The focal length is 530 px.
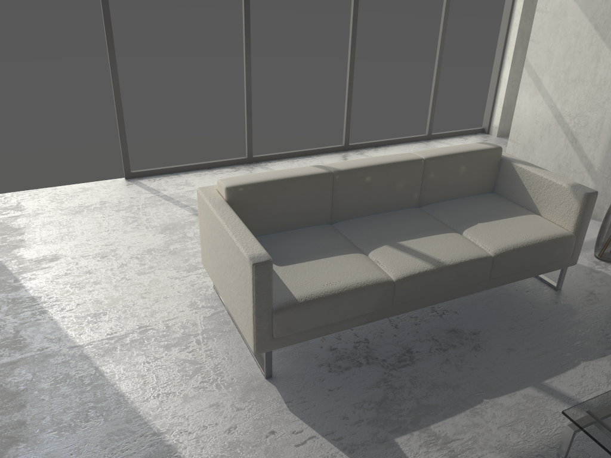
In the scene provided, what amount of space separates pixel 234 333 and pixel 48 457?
0.92m

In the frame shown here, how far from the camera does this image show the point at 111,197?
390cm

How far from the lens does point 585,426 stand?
1.84 metres

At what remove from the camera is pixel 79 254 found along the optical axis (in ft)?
10.3

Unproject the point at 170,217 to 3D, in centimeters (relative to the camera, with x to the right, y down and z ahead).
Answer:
(-92, -8, 363)

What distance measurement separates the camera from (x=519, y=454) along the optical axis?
1955 mm

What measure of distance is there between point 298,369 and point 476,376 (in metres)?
0.78

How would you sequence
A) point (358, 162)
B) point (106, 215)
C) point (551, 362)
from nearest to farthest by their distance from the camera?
point (551, 362) → point (358, 162) → point (106, 215)

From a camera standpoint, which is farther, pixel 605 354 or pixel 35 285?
pixel 35 285

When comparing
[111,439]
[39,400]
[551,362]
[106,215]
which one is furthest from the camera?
[106,215]

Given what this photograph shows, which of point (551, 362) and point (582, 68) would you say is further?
point (582, 68)

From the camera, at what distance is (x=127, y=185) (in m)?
4.10

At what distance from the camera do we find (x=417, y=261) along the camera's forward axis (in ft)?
8.02

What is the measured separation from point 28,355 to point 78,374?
29cm

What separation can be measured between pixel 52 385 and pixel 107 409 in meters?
0.29

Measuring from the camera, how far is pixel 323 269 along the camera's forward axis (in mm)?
2344

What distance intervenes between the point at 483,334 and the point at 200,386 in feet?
4.47

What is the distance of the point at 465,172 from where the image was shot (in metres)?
3.05

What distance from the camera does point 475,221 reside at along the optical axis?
9.28ft

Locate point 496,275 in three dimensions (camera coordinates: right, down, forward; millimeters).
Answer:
(943, 231, 2608)

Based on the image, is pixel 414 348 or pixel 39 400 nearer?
pixel 39 400

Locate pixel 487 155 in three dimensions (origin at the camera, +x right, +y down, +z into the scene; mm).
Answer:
(1056, -428, 3075)

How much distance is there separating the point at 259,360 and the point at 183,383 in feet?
1.11
